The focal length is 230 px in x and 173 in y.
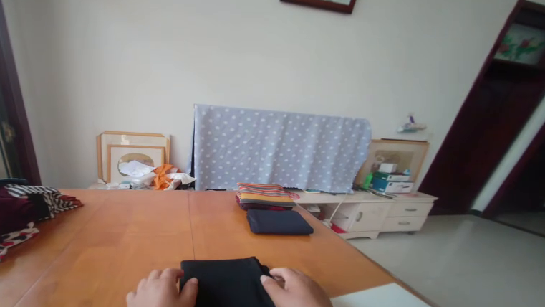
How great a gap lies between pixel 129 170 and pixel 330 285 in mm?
1499

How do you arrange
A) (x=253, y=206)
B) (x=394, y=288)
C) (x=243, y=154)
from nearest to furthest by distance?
(x=394, y=288) < (x=253, y=206) < (x=243, y=154)

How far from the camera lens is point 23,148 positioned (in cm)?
107.7

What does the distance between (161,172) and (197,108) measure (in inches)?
23.33

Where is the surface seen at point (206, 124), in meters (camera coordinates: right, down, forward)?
(-0.418, -0.238, 1.396)

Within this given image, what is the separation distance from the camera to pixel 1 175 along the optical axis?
1.027m

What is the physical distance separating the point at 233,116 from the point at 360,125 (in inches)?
38.68

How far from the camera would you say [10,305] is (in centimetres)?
25.3

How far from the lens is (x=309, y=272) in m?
0.502

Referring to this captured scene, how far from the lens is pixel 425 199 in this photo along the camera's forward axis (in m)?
2.348

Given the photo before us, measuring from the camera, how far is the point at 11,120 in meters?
0.996

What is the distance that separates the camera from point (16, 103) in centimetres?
101.7

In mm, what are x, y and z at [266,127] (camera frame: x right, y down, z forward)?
(-57, -225, 1613)

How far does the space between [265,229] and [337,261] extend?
0.654 ft

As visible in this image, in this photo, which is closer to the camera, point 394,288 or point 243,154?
point 394,288

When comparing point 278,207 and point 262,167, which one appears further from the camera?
point 262,167

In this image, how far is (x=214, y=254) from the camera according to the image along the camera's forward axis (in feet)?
1.625

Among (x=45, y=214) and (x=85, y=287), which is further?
(x=45, y=214)

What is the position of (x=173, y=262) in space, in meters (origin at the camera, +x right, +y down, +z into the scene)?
(-0.218, 0.321, 0.440)

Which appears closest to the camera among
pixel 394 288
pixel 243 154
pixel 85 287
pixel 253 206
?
pixel 85 287

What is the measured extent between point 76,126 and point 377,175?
254.3 cm

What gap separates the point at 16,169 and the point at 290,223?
1617 mm

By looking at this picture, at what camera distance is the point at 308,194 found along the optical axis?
1.845 metres
